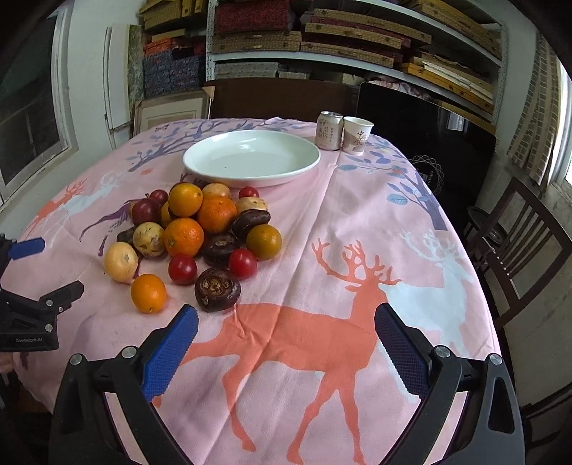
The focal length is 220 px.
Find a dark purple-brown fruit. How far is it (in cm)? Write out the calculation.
Location: (217, 249)
Endpoints: (209, 265), (229, 232)
Span in the image = √((229 − 209)² + (265 − 232)²) = 39 px
Real span ≈ 4.1 cm
Distance = focal length × real span ÷ span in the image = 220 × 4.1 ÷ 39 = 23.1 cm
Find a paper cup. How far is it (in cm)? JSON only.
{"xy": [356, 128], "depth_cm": 43.4}
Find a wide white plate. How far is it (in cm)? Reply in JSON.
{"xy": [237, 158], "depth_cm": 41.2}
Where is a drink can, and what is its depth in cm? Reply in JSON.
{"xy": [330, 123], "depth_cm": 45.0}
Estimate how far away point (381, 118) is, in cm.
97.9
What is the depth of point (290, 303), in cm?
20.0
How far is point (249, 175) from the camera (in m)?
0.36
